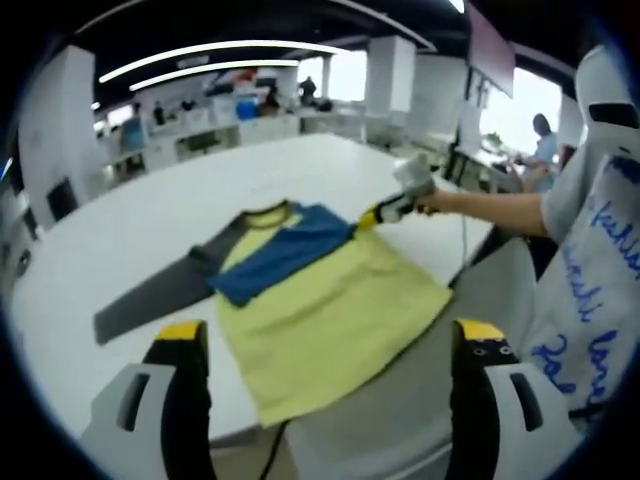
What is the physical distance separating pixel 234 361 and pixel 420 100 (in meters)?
5.23

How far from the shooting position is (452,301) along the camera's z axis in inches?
13.03

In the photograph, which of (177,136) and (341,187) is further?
(177,136)

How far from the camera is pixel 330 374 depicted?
0.769 feet

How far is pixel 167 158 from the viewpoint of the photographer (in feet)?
5.64

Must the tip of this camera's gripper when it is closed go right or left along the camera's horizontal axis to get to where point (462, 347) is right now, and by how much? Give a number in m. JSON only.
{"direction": "right", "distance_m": 0.070}

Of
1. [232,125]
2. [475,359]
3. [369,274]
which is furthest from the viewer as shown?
[232,125]

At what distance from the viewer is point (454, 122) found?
3.44 metres

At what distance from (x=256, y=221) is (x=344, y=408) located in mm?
426

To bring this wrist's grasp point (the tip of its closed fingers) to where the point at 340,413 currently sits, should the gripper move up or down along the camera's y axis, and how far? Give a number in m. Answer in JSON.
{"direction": "down", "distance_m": 0.166}

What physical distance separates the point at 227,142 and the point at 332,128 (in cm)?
155.9

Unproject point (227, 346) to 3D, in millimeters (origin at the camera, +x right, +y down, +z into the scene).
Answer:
(-145, 162, 252)

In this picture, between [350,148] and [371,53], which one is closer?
[350,148]

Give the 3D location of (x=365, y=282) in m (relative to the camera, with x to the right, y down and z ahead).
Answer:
(0.067, 0.085, 0.367)

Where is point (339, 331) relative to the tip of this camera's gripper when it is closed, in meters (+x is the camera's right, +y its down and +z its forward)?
(0.020, 0.092, 0.165)

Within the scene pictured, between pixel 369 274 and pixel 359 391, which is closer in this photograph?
pixel 359 391

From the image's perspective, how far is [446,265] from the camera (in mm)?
409

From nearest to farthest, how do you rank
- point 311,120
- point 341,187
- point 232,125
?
point 341,187, point 232,125, point 311,120

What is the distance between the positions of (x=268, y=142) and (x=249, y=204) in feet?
2.43

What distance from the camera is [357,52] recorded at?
144.21 inches

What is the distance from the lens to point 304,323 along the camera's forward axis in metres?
0.29

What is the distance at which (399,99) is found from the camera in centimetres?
356.5

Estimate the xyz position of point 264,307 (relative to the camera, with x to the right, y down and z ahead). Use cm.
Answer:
(-9.9, 11.4, 30.9)

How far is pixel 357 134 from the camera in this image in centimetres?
261.1

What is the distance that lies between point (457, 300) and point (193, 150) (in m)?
3.52

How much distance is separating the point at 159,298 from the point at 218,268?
0.457ft

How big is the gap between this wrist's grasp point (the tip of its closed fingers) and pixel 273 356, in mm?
182
